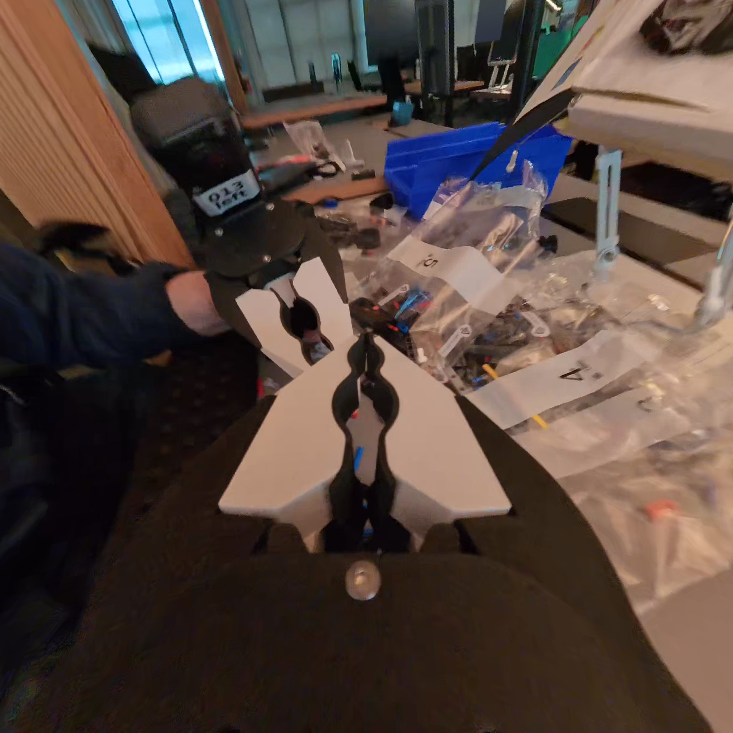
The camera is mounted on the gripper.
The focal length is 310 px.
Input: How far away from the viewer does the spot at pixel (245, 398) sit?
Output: Along the camera's viewing axis, the spot at pixel (245, 398) is 0.292 metres out.
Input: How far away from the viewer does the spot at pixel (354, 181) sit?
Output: Along the camera's viewing axis, the spot at pixel (354, 181) is 0.725 metres out.
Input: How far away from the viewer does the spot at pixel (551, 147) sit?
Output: Along the camera's viewing axis, the spot at pixel (551, 147) is 0.523 metres out.
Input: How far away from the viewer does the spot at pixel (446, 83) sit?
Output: Along the camera's viewing axis, the spot at pixel (446, 83) is 1.402 metres out.
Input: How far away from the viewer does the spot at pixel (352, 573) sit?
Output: Along the camera's viewing axis, the spot at pixel (352, 573) is 0.051 metres out.
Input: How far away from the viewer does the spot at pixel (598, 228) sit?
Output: Along the camera's viewing axis, the spot at pixel (598, 228) is 0.362 metres out.
